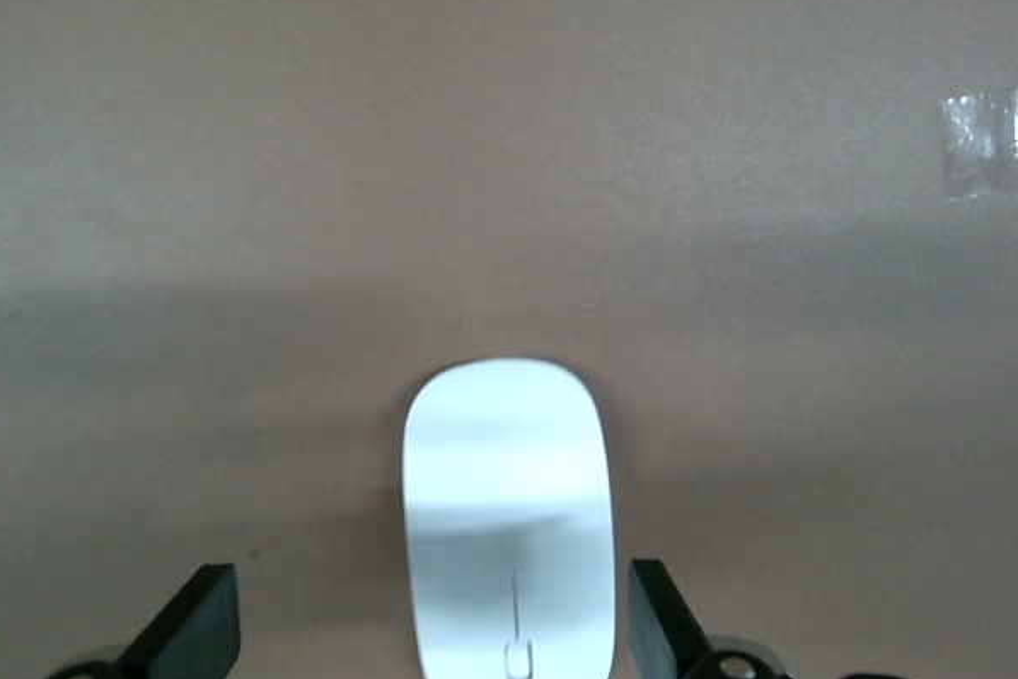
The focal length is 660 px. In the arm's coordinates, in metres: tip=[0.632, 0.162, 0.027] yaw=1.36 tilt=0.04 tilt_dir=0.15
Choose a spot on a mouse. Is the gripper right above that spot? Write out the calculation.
Mouse: at (509, 500)
Where the gripper would land: (439, 545)
Offset right in the image: about 0.020 m
Offset up in the image: about 0.011 m
Image right, in the arm's axes = (cos(yaw), sin(yaw)) = (cos(1.36), sin(1.36)) = (0.209, 0.978)
Image up, in the arm's axes = (-sin(yaw), cos(yaw)) = (-0.978, 0.209)
Move = offset right * image right + offset up * image up = 0.020 * (0.209, 0.978) + 0.011 * (-0.978, 0.209) = (-0.007, 0.022) m
Target = tip + move = (0.632, 0.162) + (-0.007, 0.022) = (0.625, 0.184) m
Distance to move = sqrt((-0.007)^2 + 0.022^2) = 0.023 m
Lined up (within 0.02 m)? 0.023 >= 0.02, so no
